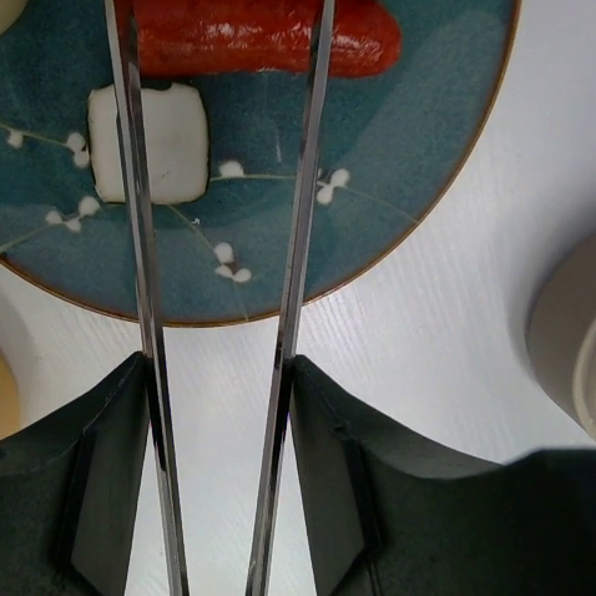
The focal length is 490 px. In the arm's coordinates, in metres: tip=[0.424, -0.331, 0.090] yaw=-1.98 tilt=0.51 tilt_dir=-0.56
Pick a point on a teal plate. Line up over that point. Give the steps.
Teal plate: pixel (414, 161)
Spot straight below the gripper: (214, 306)
Error right in the image ≈ 0.075 m
Error up in the image ≈ 0.056 m
Image right, in the arm's axes = (cos(yaw), sin(yaw)) = (cos(-1.98), sin(-1.98)) = (-0.398, -0.917)
Image up, in the arm's axes = (-sin(yaw), cos(yaw)) = (0.917, -0.398)
Move = error right × image right + error up × image up = 0.075 × (-0.398, -0.917) + 0.056 × (0.917, -0.398) = (0.022, -0.091) m
New position = tip + move = (0.424, -0.331) + (0.022, -0.091) = (0.446, -0.422) m
Length of the move = √(0.022² + (-0.091)²) = 0.094 m
Lined up before moving (within 0.02 m)? 0.094 ≥ 0.02, so no
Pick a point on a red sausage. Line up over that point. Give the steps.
Red sausage: pixel (258, 35)
Spot straight below the gripper: (214, 306)
Error right in the image ≈ 0.013 m
Error up in the image ≈ 0.095 m
Image right, in the arm's axes = (cos(yaw), sin(yaw)) = (cos(-1.98), sin(-1.98)) = (-0.398, -0.917)
Image up, in the arm's axes = (-sin(yaw), cos(yaw)) = (0.917, -0.398)
Move = error right × image right + error up × image up = 0.013 × (-0.398, -0.917) + 0.095 × (0.917, -0.398) = (0.082, -0.050) m
New position = tip + move = (0.424, -0.331) + (0.082, -0.050) = (0.506, -0.381) m
Length of the move = √(0.082² + (-0.050)²) = 0.096 m
Lined up before moving (within 0.02 m)? 0.096 ≥ 0.02, so no
